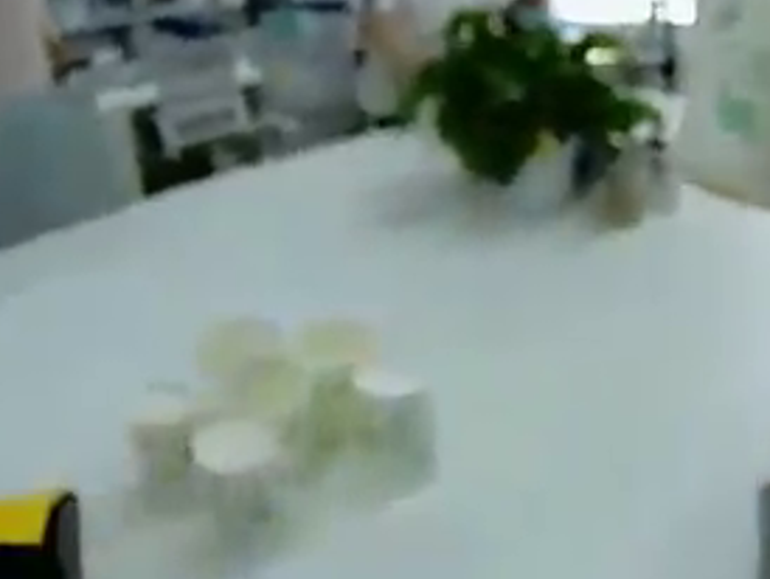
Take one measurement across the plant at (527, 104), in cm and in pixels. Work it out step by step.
Actual size ~ 33.0 cm
Edges: (415, 79), (634, 128)
Size in pixels = sqrt((634 - 415)**2 + (128 - 79)**2) = 224 px
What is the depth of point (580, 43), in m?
0.819
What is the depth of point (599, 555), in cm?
33.5
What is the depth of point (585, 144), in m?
0.874
